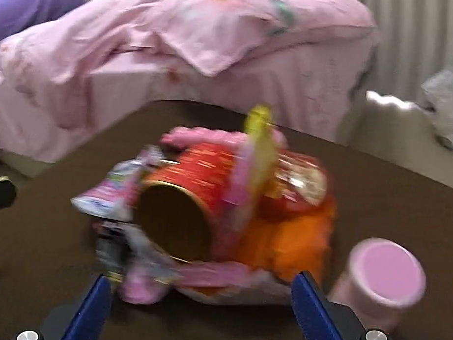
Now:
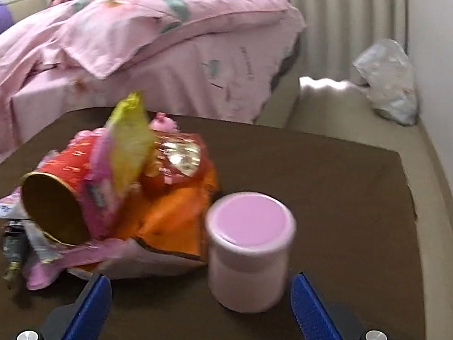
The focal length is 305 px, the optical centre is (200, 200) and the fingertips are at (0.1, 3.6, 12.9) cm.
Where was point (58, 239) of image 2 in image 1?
[170, 254]
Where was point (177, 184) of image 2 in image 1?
[300, 212]
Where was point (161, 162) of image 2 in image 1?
[283, 184]
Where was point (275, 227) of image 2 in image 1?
[411, 282]
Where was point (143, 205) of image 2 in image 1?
[263, 227]
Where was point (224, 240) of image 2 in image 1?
[367, 288]
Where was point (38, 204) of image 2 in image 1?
[153, 214]
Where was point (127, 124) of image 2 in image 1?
[262, 143]
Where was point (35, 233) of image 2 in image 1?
[139, 240]
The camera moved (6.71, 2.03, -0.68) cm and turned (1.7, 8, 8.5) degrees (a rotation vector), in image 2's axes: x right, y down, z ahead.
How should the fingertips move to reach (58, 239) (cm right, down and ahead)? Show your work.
Same point in image 1: (170, 254)
Lens distortion: too large to triangulate
Estimated depth ≈ 22.5 cm
Right of the camera ≈ -11.4 cm
Down from the camera ≈ 3.1 cm
Offset = (right, down, depth) - fingertips = (-11.4, 3.1, 22.5) - (0.1, 3.6, 12.9) = (-11.5, -0.5, 9.6) cm
Would the fingertips close on that exact spot? no
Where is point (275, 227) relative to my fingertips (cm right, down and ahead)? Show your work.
Same point in image 1: (411, 282)
Lens distortion: too large to triangulate
Estimated depth ≈ 16.7 cm
Right of the camera = (x - centre x) × depth / focal length = (275 - 200) × 16.7 / 305 = 4.1 cm
Down from the camera = (y - centre y) × depth / focal length = (227 - 200) × 16.7 / 305 = 1.5 cm
Offset = (right, down, depth) - fingertips = (4.1, 1.5, 16.7) - (0.1, 3.6, 12.9) = (4.0, -2.1, 3.8) cm
Would the fingertips close on that exact spot? no
